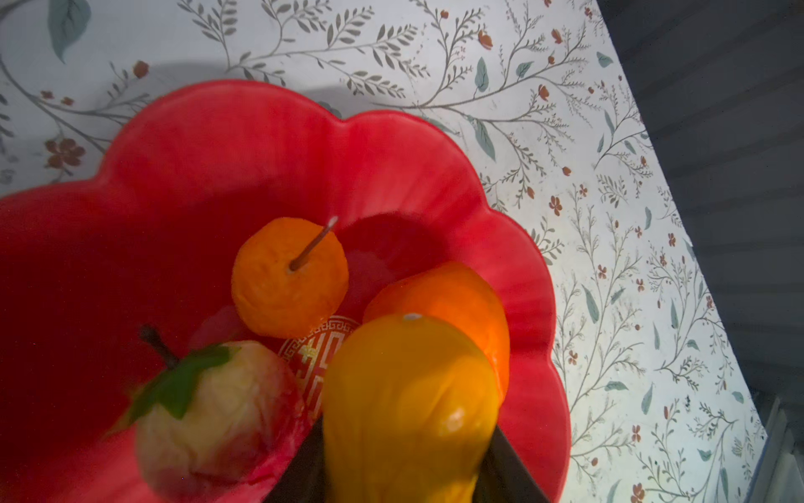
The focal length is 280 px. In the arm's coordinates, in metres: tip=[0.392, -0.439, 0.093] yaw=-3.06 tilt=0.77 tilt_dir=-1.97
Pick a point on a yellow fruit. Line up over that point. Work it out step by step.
Yellow fruit: pixel (408, 392)
Spot straight below the gripper: (400, 414)
Gap right in the picture: about -0.014 m (measured parallel to the ground, though from here the point appears right of the landing spot)
Gap up in the picture: about 0.015 m
Picture right, in the arm's axes = (cos(yaw), sin(yaw)) = (cos(-3.06), sin(-3.06)) = (-0.997, -0.082)
Picture up, in the arm's axes = (-sin(yaw), cos(yaw)) = (0.082, -0.997)
Move = gap right * picture right + gap up * picture up = -0.014 * (-0.997, -0.082) + 0.015 * (0.082, -0.997) = (0.015, -0.014) m
New position = tip + move = (0.392, -0.439) + (0.015, -0.014) = (0.407, -0.453) m
Distance to move = sqrt(0.015^2 + (-0.014)^2) = 0.021 m
Lined up already (within 0.02 m)? 0.021 >= 0.02, so no
